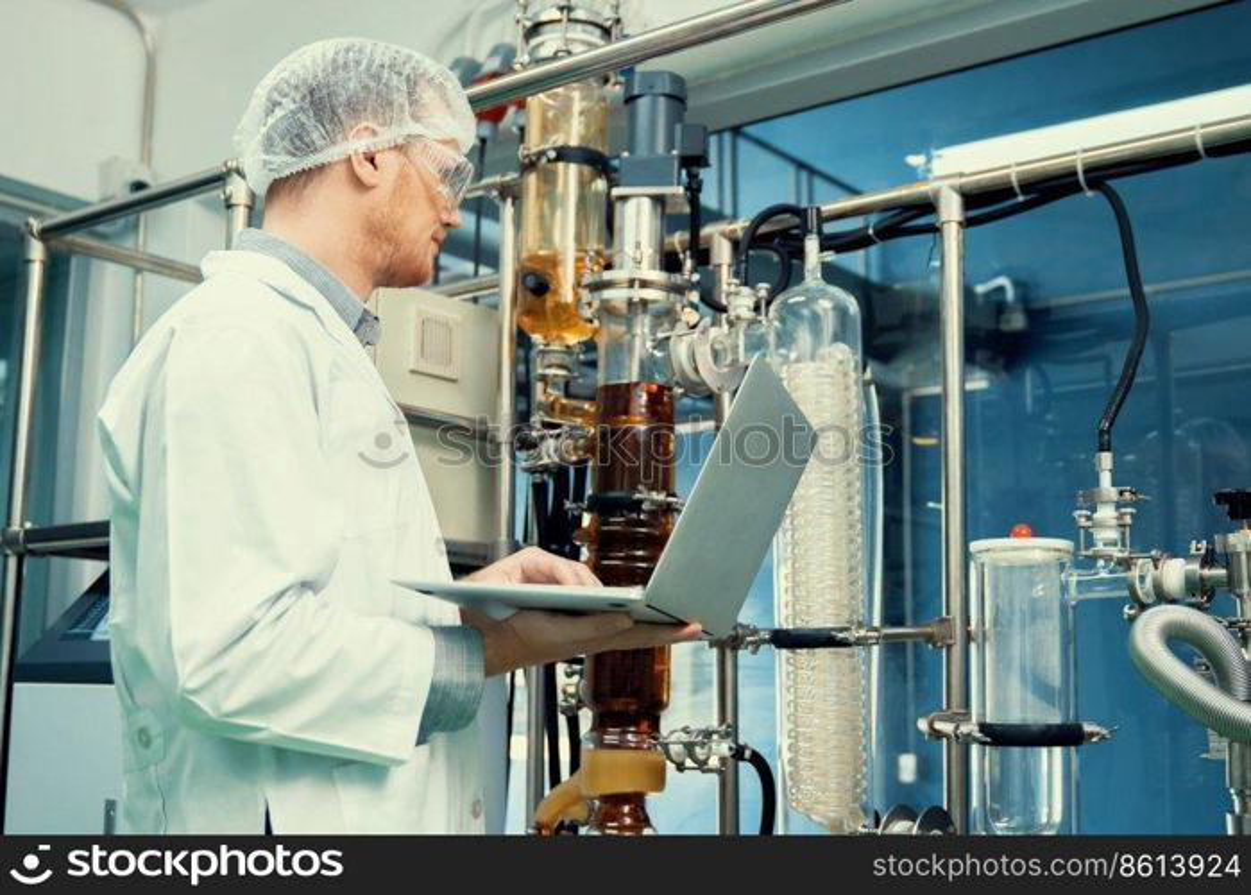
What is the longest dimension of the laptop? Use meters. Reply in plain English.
Looks like 0.35 meters.
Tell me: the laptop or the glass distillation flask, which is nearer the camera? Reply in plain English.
The laptop is closer to the camera.
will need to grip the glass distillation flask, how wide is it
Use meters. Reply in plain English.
Something like 0.10 meters.
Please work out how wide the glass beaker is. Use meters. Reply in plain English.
The glass beaker: about 0.11 meters.
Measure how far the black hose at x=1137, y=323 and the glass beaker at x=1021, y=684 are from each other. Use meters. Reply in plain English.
0.44 meters or so.
